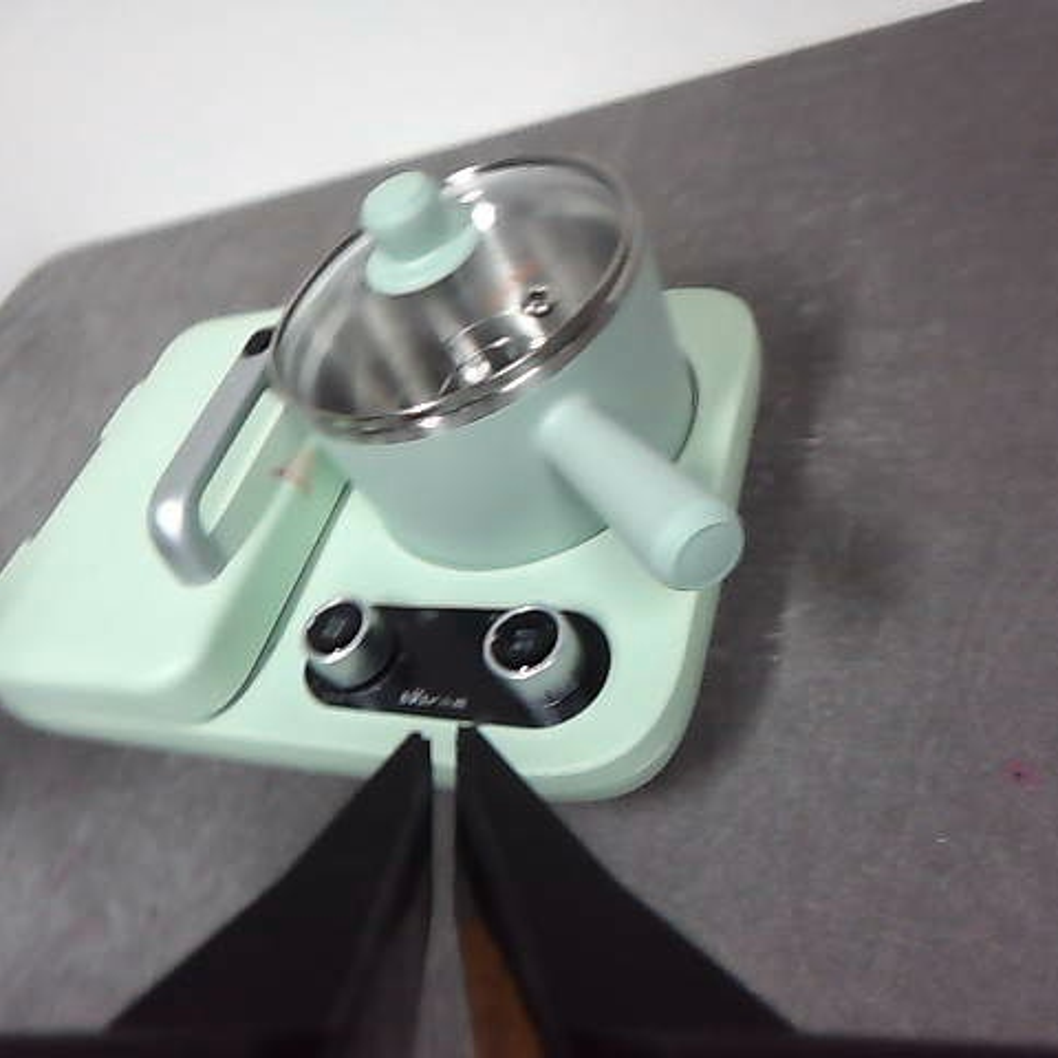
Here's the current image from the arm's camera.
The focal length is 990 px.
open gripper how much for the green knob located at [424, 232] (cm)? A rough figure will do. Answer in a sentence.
For the green knob located at [424, 232], the width is 4 cm.
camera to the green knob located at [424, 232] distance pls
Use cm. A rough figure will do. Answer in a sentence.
In camera coordinates, the green knob located at [424, 232] has a depth of 37 cm.
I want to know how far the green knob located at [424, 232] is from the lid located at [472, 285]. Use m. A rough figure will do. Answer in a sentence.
The lid located at [472, 285] lies at a distance from the green knob located at [424, 232] of about 0.03 m.
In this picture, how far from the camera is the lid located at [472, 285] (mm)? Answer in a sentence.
The z-distance from the camera to the lid located at [472, 285] is 374 mm.
